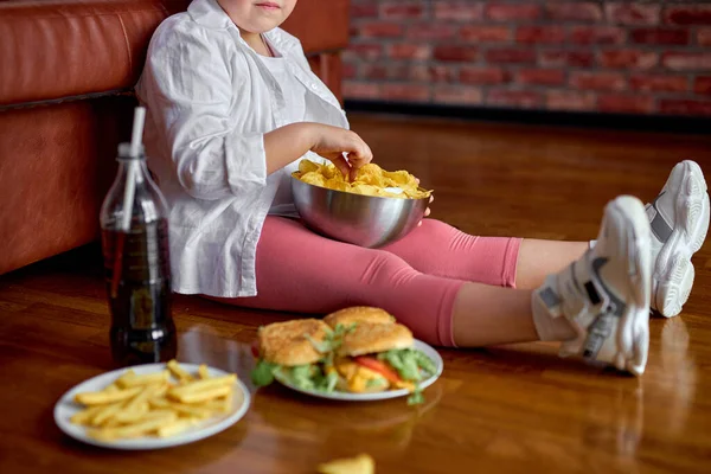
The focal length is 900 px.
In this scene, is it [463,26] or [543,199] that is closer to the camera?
[543,199]

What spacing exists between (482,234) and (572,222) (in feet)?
0.89

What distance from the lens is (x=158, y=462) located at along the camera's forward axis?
1.03m

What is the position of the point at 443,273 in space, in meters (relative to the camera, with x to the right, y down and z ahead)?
(0.15, 0.06, 1.52)

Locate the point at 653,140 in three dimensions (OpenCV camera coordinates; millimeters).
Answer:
(1099, -356, 3318)

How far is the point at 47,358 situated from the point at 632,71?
2.74 m

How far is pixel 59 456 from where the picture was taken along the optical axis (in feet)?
3.43

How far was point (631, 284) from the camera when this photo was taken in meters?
1.14

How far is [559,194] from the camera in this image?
2500mm

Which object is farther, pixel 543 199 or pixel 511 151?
pixel 511 151

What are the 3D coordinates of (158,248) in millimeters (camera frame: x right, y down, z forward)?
(-263, 15, 1199)

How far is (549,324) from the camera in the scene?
1.22 m

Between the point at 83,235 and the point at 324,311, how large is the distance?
51 centimetres

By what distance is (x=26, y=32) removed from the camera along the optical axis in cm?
139

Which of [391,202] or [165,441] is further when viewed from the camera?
[391,202]

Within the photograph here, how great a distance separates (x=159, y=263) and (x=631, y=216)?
24.2 inches

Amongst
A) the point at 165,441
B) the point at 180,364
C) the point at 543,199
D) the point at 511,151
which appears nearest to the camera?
the point at 165,441

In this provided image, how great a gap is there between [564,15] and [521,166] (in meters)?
0.92

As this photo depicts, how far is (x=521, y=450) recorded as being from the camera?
106cm

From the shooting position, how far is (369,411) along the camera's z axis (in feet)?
3.77

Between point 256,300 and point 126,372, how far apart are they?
1.17ft

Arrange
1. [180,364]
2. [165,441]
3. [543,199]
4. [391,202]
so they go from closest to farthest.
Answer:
1. [165,441]
2. [180,364]
3. [391,202]
4. [543,199]

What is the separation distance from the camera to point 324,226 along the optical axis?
146 centimetres
